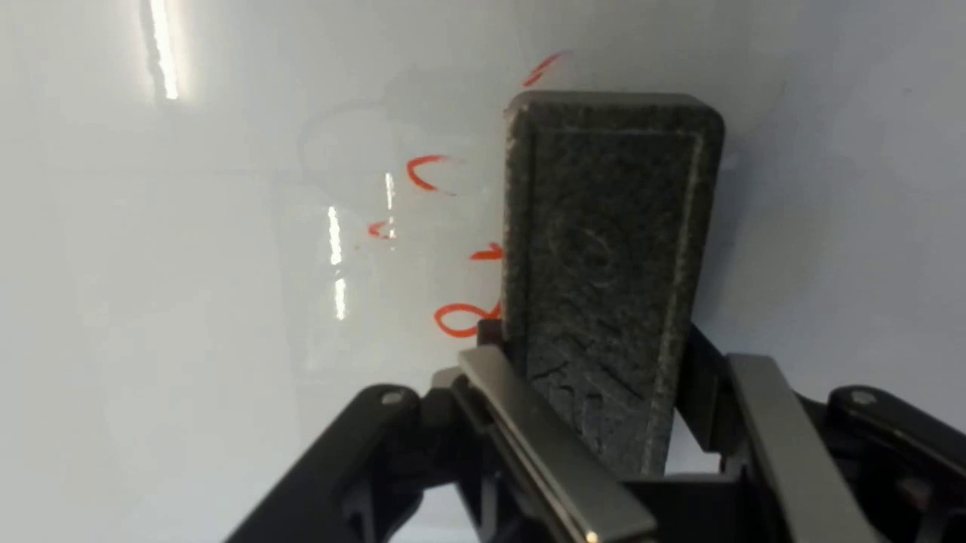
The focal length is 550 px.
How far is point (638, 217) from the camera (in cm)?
13.6
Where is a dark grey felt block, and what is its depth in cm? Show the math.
Pixel: (612, 153)
Opposite edges: (503, 279), (695, 286)
Size in the image = sqrt((695 - 503)^2 + (286 - 279)^2) = 192 px
Real size: about 4.9 cm
Distance from the camera = focal length * real size / size in the image = 550 * 4.9 / 192 = 14.0 cm
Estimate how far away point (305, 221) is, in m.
0.17
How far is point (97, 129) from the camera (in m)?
0.17
